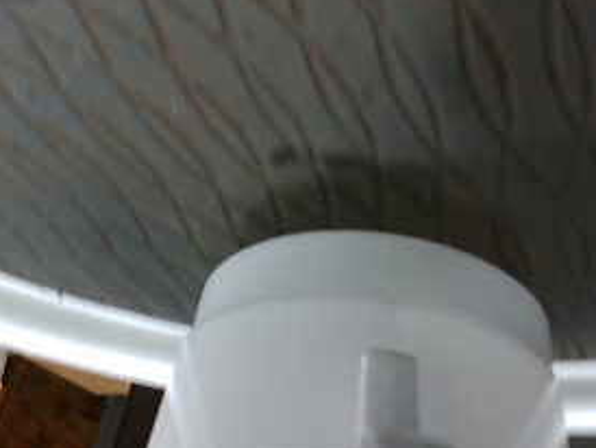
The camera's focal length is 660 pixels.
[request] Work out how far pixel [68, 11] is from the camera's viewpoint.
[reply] Its depth is about 88 millimeters.
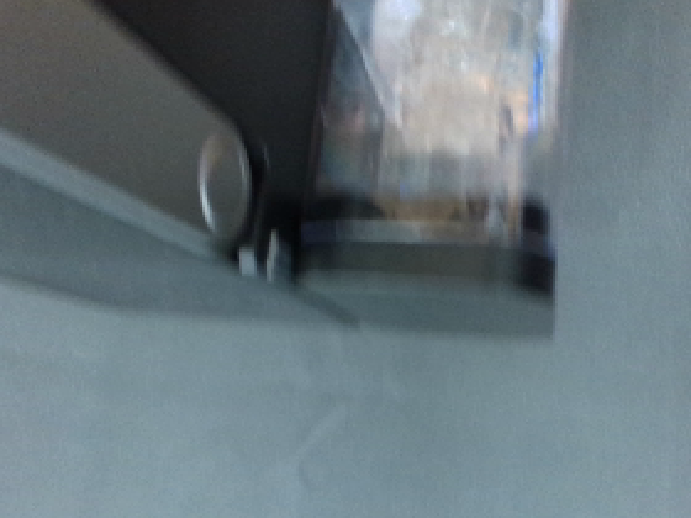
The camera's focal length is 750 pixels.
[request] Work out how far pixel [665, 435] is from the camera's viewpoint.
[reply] Its depth is about 374 millimeters.
